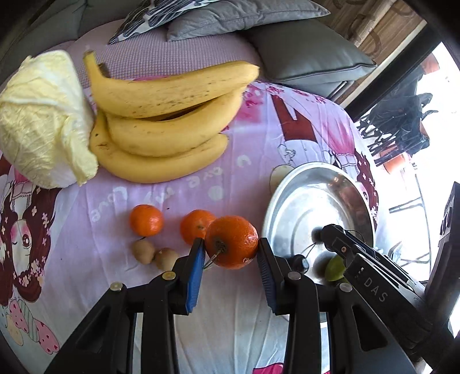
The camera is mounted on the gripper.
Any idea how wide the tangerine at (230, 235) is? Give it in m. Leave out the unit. 0.038
